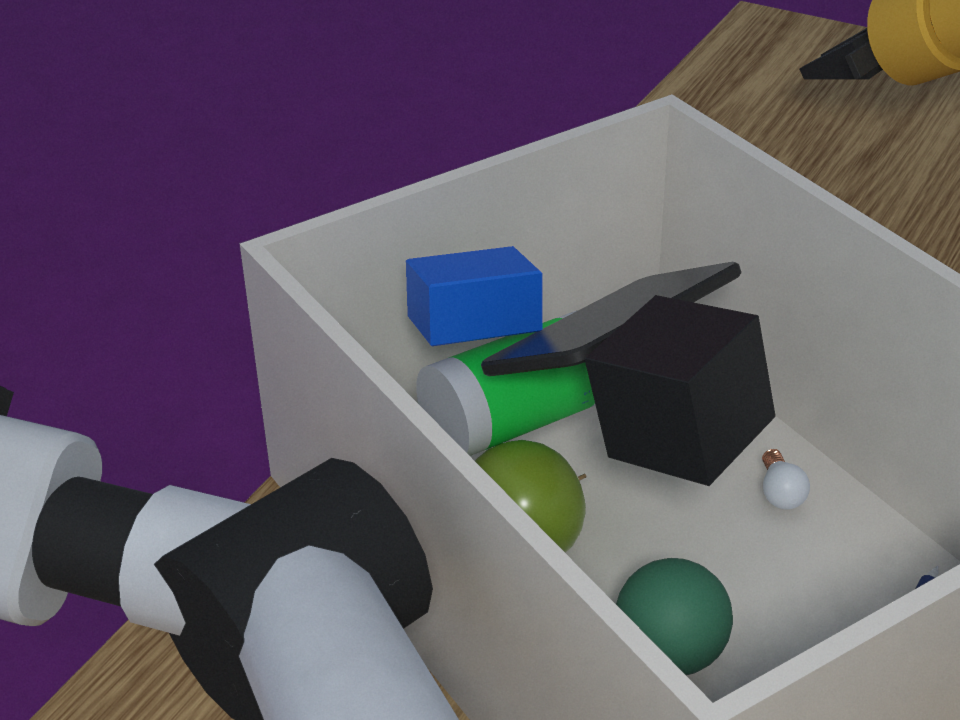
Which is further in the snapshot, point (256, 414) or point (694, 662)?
point (256, 414)

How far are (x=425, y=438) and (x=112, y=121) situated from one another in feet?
8.65

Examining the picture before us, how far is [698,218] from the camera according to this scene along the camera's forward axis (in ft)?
3.22

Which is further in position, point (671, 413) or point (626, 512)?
point (626, 512)

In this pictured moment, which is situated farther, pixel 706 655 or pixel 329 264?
pixel 329 264

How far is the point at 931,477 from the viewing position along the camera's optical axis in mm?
877

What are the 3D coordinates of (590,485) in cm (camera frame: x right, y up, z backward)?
(6.7, -7.6, -93.8)

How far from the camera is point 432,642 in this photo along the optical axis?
2.657 feet

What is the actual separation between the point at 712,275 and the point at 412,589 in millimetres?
271

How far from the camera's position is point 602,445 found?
96.7 centimetres

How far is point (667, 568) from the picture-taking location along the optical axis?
79.8 centimetres

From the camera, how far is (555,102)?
10.591 feet

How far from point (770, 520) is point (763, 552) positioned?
2.7 cm

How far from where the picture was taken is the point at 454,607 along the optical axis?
76.5cm

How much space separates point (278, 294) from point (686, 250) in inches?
11.95

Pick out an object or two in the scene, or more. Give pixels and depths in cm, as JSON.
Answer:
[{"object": "phone", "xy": [604, 320], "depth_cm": 82.9}]

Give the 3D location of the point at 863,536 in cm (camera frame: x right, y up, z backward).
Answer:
(22.1, -10.2, -89.9)

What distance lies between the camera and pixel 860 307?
87.8 cm
